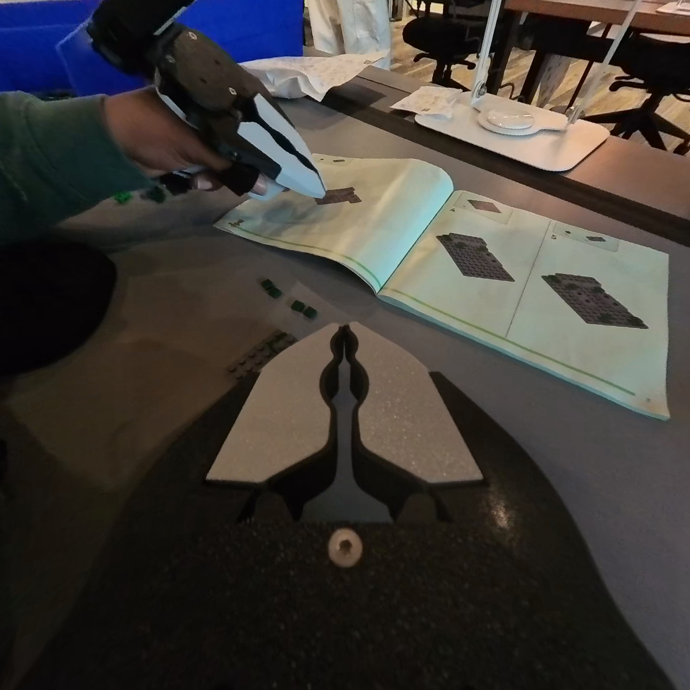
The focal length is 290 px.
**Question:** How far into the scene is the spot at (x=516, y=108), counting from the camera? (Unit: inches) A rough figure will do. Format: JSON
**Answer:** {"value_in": 17}

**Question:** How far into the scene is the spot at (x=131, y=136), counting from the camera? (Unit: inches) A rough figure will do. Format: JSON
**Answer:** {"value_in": 9}

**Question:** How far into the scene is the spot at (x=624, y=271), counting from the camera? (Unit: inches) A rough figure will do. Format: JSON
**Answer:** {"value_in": 10}

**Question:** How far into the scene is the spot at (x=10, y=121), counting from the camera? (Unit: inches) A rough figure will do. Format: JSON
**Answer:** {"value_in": 8}

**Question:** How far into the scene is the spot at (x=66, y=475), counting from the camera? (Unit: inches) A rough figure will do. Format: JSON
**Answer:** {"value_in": 7}

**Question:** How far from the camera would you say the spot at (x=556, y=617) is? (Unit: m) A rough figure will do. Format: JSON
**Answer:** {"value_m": 0.04}

